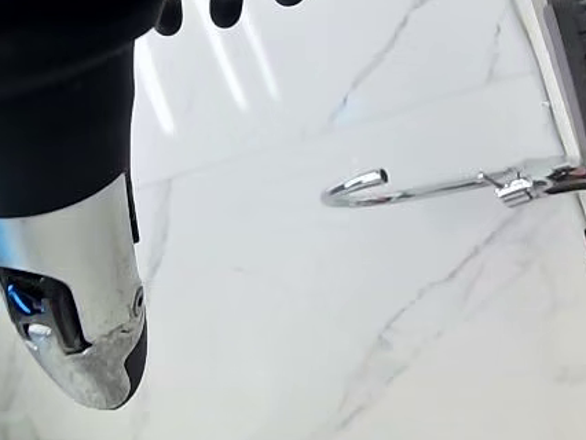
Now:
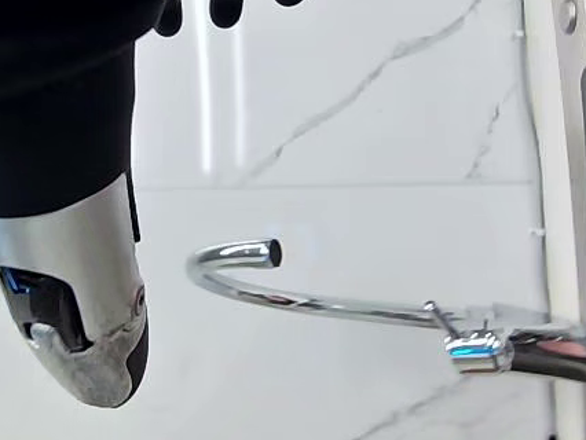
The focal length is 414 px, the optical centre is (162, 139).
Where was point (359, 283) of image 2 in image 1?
[429, 172]
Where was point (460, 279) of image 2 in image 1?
[499, 149]
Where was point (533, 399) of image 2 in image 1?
[568, 208]
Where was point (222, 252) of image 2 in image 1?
[345, 185]
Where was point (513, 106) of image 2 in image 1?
[509, 21]
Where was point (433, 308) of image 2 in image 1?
[483, 175]
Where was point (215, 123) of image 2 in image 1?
[290, 91]
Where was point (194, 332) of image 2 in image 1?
[320, 238]
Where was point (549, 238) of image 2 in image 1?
[553, 106]
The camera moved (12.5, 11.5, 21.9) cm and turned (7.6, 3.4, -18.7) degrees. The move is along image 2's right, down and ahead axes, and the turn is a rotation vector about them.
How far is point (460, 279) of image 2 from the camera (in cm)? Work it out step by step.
Match in image 1: (499, 149)
Lens distortion: small
Corrected for the turn = (499, 149) rotated by (-7.6, -3.4, 18.7) degrees = (440, 304)
Shift in y = 304 - 279 = 25 px
Pixels from centre = 304 - 139 = 165 px
Depth = (focal length · move down - pixels from centre · move ahead) / shift = (414 · 11.5 - 165 · 21.9) / 25 = (4761 - 3613.5) / 25 = 1147.5 / 25 = 45.9 cm
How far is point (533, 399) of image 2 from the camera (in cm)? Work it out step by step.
Match in image 1: (568, 208)
Lens distortion: too large to triangulate
Depth by eye ≈ 42.3 cm
